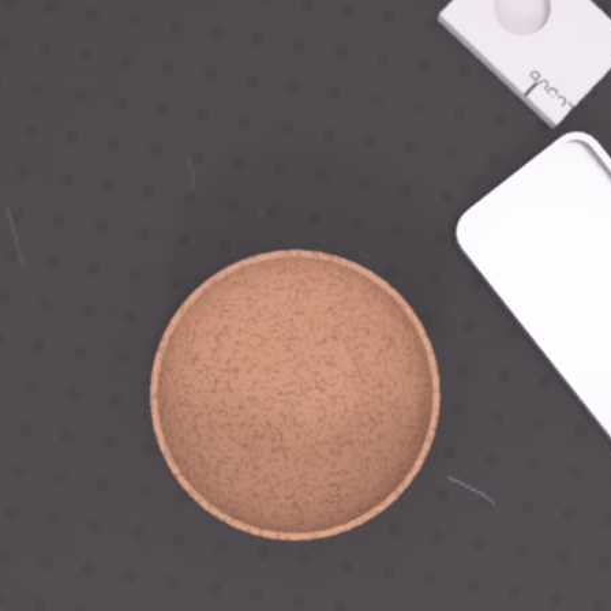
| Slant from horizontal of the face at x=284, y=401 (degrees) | 0 |
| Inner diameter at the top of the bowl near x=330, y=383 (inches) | 4 |
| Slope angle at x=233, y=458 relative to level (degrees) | 39 |
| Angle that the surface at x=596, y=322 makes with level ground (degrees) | 0 |
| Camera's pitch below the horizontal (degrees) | 87 |
